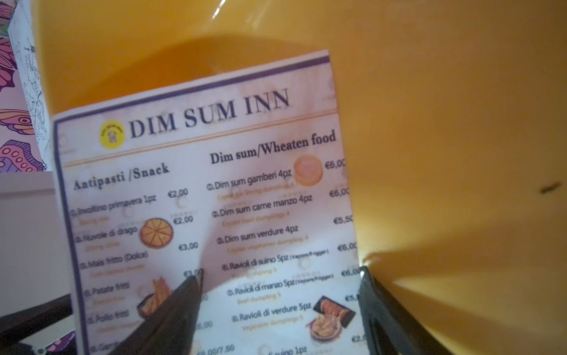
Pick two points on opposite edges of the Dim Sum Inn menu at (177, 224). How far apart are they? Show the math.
Real size ≈ 13.9 cm
Edges: (68, 239), (349, 202)
Size in pixels = √((349 − 68)² + (239 − 202)²) = 283 px
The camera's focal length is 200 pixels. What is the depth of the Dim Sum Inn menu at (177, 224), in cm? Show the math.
Distance = focal length × real size ÷ size in pixels = 200 × 13.9 ÷ 283 = 9.8 cm
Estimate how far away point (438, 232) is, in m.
0.08
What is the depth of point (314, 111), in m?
0.09
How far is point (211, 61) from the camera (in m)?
0.10
